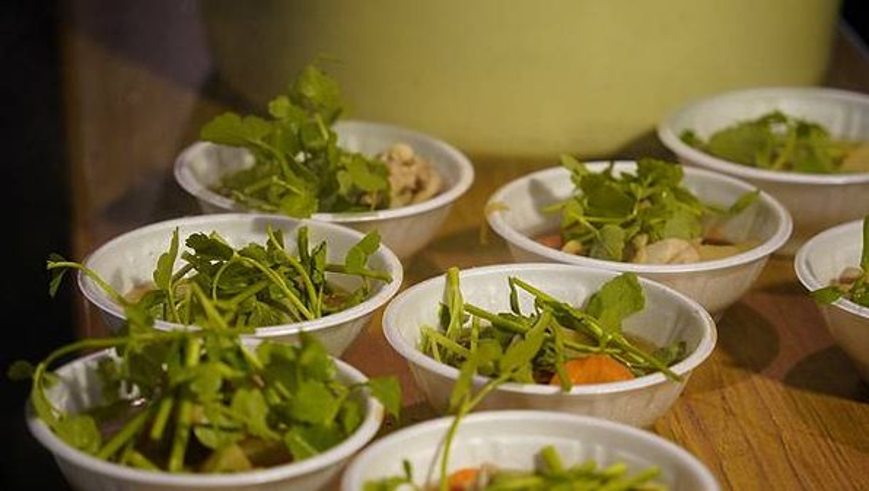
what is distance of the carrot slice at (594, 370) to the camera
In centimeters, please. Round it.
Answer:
The camera is 78 cm from the carrot slice at (594, 370).
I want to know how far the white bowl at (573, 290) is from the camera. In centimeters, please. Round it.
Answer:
Approximately 84 cm.
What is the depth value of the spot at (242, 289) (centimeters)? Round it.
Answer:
About 81 cm from the camera.
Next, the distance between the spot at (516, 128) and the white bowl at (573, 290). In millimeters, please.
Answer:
Looks like 232 mm.
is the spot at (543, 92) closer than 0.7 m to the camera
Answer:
no
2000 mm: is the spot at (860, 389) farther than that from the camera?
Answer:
no
